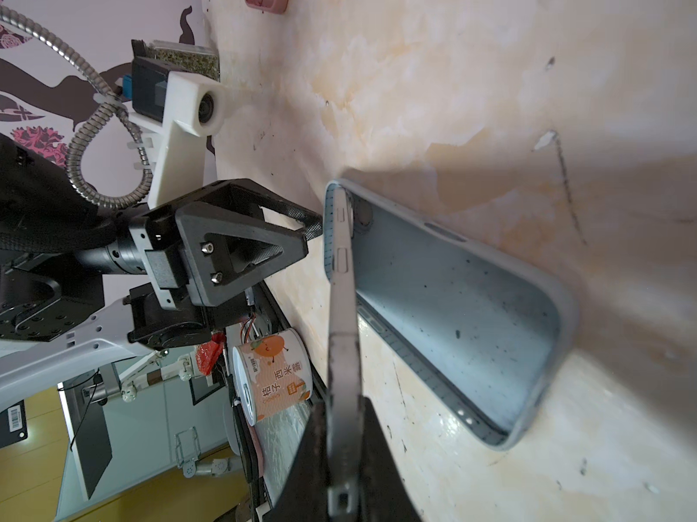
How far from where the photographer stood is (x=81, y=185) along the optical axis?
0.20 meters

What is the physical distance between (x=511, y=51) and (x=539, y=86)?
16mm

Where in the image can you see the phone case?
(457, 311)

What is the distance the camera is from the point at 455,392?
0.14 m

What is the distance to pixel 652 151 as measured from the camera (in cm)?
7.4

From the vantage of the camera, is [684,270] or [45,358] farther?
[45,358]

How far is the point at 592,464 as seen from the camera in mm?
101

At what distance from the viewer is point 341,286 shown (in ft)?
0.29

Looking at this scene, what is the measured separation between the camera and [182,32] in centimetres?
50.3

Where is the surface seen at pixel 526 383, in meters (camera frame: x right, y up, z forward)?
(0.066, -0.043, 0.113)

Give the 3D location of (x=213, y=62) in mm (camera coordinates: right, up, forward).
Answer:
(-198, 272, 412)

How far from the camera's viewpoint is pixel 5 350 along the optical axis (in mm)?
242

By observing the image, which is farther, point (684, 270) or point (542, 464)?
point (542, 464)

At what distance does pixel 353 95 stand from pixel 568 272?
0.14 meters

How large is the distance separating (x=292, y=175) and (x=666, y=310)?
245 mm

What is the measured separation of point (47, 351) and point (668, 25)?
0.51m

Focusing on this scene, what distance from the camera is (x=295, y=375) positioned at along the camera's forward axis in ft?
0.97
